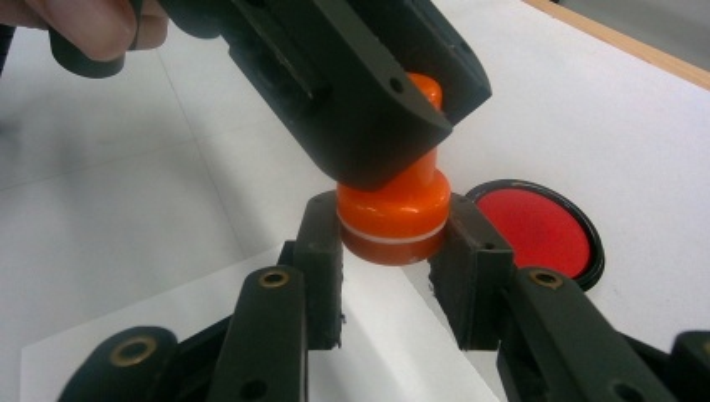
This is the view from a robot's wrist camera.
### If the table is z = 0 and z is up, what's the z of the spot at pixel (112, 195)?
around 0.0 in

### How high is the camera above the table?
around 5.8 in

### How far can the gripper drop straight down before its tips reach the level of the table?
around 2.3 in

